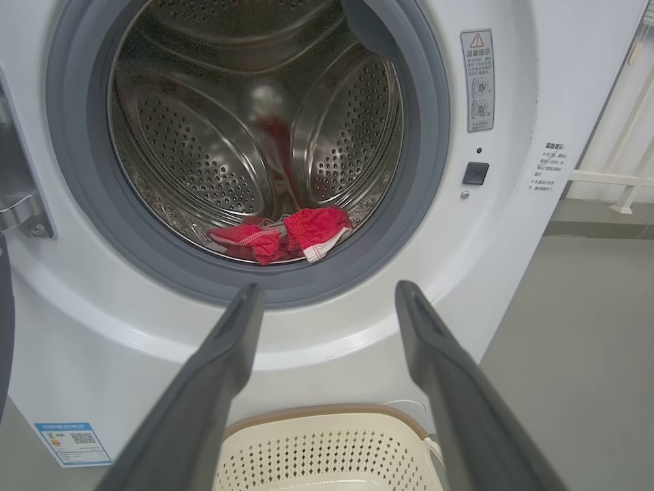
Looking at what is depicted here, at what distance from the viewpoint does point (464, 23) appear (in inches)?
10.37

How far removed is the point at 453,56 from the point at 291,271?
26.7cm

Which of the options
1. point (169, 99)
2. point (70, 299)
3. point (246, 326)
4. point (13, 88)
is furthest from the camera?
point (169, 99)

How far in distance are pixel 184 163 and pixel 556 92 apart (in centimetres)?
58.8

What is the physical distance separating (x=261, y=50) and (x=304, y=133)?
14.8 cm

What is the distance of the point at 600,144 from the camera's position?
4.829ft

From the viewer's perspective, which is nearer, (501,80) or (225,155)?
(501,80)

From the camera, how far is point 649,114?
136.3cm

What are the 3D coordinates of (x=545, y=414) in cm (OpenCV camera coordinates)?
(43.8, 33.9, 63.0)

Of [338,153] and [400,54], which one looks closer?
[400,54]

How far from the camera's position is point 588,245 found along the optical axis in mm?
1351

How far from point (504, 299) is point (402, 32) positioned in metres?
0.311

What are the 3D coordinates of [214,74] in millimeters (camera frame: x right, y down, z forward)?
(-189, -288, 570)

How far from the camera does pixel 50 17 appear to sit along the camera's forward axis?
22.3 centimetres

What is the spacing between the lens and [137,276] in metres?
0.330

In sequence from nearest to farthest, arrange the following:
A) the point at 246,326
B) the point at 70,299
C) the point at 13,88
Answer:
the point at 246,326 < the point at 13,88 < the point at 70,299

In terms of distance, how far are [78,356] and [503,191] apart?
477 millimetres

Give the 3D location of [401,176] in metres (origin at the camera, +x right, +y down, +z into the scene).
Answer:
(0.077, -0.069, 0.345)

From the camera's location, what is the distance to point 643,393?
2.275ft

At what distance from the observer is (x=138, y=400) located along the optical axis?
0.390m

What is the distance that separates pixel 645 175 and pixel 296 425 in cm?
190.8

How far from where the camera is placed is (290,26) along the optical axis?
1.696ft
